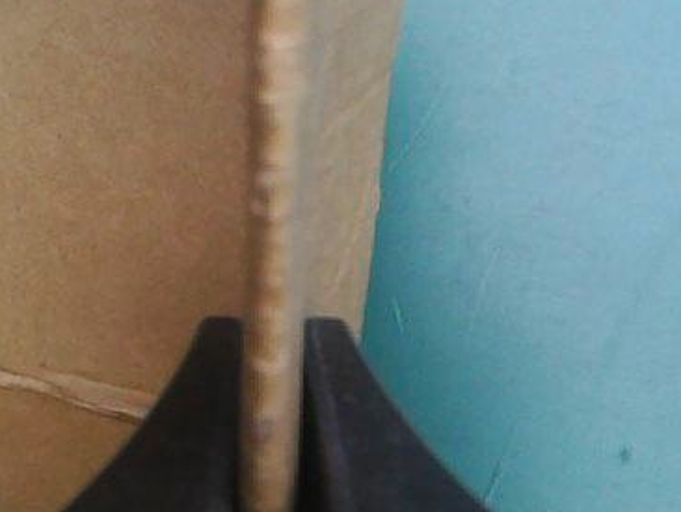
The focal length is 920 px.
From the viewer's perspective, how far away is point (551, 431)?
295 millimetres

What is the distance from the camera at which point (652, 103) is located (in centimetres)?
29.8

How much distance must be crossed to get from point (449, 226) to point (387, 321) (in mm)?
36

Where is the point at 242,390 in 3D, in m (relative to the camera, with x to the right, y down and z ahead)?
(-0.010, 0.014, 0.100)

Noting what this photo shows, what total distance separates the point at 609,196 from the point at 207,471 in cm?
23.6

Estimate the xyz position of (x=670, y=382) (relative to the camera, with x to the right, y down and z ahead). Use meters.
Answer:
(0.098, 0.037, 0.293)

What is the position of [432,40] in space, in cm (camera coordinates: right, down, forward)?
(3.1, -7.2, 30.5)

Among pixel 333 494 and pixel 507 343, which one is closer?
pixel 333 494

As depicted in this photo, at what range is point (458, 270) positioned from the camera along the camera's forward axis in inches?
11.80

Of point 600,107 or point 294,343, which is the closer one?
point 294,343

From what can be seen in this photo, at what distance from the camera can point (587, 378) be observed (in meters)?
0.295

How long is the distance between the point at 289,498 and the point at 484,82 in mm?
223

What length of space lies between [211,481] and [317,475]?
0.037 ft

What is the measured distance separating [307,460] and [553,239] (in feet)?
0.705

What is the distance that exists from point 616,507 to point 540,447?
0.086 ft

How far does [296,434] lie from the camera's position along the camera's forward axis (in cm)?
10.1

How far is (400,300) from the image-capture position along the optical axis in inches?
11.83

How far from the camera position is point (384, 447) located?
3.56 inches

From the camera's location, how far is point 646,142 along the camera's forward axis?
29.7cm

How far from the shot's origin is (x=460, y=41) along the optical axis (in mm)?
304
